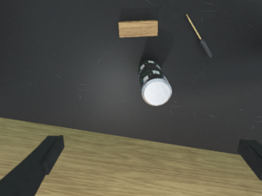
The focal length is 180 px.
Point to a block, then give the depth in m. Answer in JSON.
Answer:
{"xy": [138, 28], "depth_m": 0.340}

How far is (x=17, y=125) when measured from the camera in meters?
0.769

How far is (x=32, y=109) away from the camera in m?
0.469

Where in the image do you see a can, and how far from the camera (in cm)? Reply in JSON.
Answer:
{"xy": [154, 84], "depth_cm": 29.9}

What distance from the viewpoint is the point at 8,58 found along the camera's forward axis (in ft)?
1.334

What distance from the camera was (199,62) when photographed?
42.0 centimetres

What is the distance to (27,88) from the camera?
1.449ft

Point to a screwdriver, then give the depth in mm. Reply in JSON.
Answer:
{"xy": [202, 42], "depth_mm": 386}

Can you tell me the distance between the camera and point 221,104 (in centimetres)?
47.4
